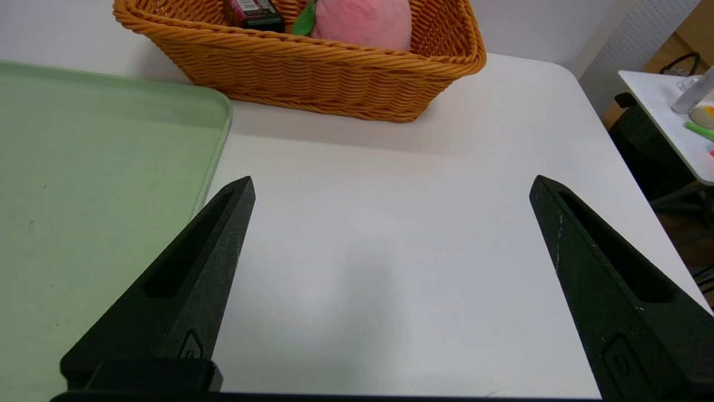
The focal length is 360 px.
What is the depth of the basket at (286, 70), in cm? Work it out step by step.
Real size: about 26.6 cm
Edge pixels: (172, 60), (485, 60)
Apparent size = 485 - 172 = 313 px
Depth = focal length * real size / apparent size = 360 * 26.6 / 313 = 30.6 cm
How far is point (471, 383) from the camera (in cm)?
22.3
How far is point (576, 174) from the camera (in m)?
0.372
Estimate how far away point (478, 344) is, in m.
0.241
